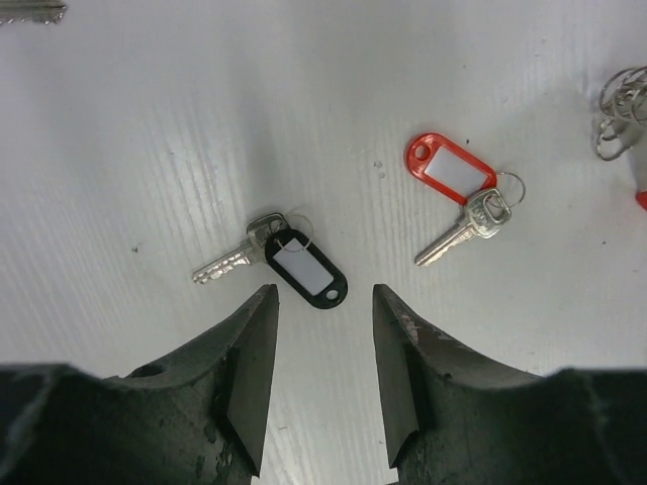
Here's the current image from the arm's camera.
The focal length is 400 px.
Input: In image pixels, stepping by dx = x of the black-tagged key at (306, 268) minus x of the red-tagged key at (437, 161) moves you which way, right or left? Format: JSON
Output: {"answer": "left"}
Input: Which way should the gripper move sideways to back away from the red-tagged key at (437, 161), right or left, from the camera's view? Format: JSON
Output: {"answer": "left"}
